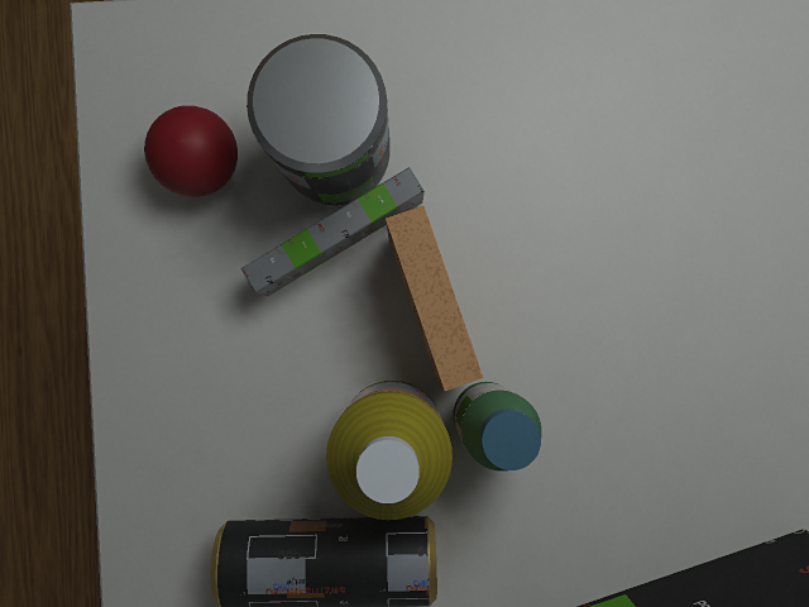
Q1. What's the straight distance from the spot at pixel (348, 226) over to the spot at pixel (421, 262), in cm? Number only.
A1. 6.5

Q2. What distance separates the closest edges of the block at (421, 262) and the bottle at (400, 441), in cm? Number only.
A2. 1.1

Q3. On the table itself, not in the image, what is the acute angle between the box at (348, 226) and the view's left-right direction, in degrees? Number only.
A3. 31

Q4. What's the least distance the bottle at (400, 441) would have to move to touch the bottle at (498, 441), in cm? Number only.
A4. 0.8

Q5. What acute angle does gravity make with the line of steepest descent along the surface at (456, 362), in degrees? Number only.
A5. 90

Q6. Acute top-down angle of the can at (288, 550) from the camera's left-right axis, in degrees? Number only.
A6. 1

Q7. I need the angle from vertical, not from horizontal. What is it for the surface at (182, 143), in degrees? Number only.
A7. 84

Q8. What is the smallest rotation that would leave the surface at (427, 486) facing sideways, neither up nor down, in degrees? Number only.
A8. 37

